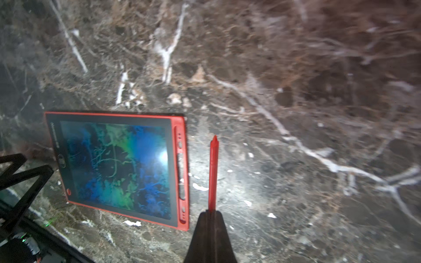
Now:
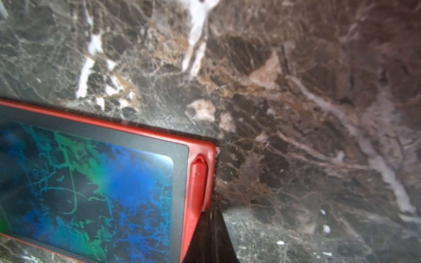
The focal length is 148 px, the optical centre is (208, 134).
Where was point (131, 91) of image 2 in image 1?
[141, 95]
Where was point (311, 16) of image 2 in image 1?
[209, 48]
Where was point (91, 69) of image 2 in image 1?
[123, 88]
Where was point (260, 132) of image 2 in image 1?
[203, 104]
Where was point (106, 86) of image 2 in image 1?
[130, 95]
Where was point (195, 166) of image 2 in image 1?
[175, 129]
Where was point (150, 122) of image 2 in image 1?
[151, 110]
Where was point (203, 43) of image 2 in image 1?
[170, 67]
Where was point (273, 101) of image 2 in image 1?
[204, 87]
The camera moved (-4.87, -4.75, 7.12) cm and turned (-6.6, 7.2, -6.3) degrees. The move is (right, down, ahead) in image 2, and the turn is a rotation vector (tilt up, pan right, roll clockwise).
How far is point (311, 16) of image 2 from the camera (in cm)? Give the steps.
In image 1: (209, 48)
Lens distortion: small, but non-square pixels can throw off triangulation
Estimated depth ≈ 6.1 cm
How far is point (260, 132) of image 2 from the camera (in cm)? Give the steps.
In image 1: (203, 104)
Lens distortion: small
With the camera's turn undone = (203, 104) rotated by (6.6, -7.2, 6.3) degrees = (188, 84)
Disparity in x = 188 - 260 = -72 px
Pixels from centre = 188 - 208 = -20 px
Depth = (focal length × move right - pixels from centre × move ahead) / disparity = (148 × (-4.87) - (-20) × 7.12) / (-72) = (-720.76 - (-142.4)) / (-72) = -578.36 / (-72) = 8.0 cm
